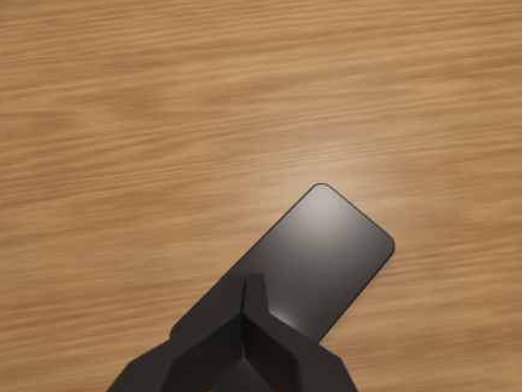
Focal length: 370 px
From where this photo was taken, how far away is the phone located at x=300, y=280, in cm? Roughly 25.2 cm.
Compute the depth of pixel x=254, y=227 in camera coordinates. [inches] 10.8 in or so.
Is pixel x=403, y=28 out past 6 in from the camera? Yes
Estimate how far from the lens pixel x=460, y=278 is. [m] Close to 0.259 m.
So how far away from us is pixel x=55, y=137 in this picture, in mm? Estimated at 307 mm.
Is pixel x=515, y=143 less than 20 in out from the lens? Yes
